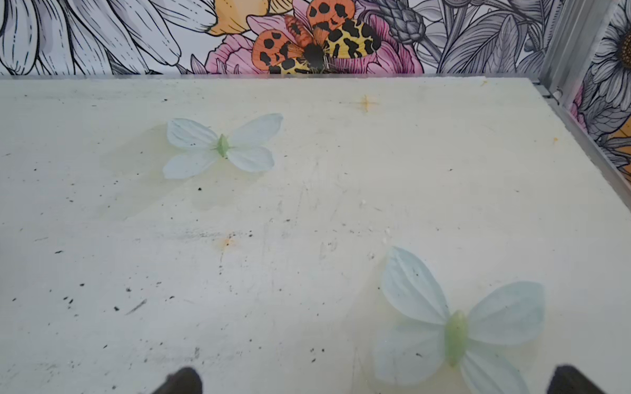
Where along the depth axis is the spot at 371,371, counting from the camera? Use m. 0.193
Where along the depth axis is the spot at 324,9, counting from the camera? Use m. 0.399
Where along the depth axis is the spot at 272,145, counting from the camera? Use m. 0.325
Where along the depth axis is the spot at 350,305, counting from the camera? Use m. 0.219
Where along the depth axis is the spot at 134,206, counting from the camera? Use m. 0.288
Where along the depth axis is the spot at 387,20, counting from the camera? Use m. 0.402
